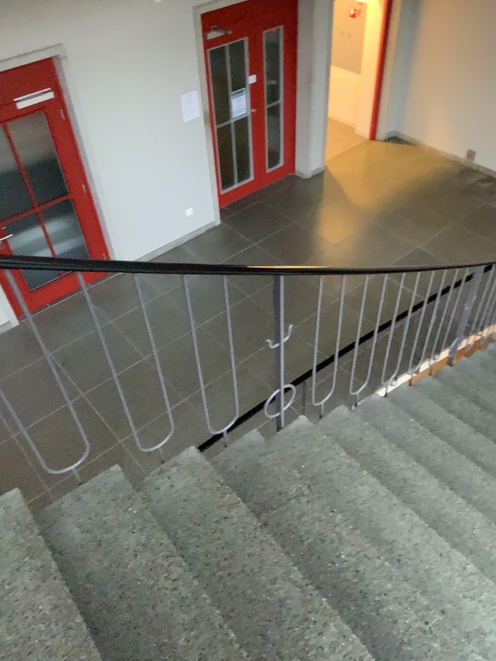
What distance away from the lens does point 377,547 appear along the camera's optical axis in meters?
2.03

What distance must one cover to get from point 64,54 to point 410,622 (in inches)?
192

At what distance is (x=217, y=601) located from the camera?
5.51 ft

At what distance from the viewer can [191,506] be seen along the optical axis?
1.90 meters

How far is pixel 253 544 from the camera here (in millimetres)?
1789

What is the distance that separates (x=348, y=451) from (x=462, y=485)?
537 millimetres

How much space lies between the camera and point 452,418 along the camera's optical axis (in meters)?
3.06

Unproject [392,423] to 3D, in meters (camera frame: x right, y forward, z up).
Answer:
(0.77, 2.90, -0.53)

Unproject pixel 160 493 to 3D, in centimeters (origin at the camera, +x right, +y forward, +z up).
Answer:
(-30, 191, -59)

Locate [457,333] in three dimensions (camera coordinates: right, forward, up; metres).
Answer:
(1.34, 3.48, -0.06)

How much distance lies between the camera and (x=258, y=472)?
2.18 meters

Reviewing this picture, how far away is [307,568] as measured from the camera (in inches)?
74.3

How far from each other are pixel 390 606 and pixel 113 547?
93 centimetres

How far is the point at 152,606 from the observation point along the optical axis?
152cm

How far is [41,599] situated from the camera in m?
1.40

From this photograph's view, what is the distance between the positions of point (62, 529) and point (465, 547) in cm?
152
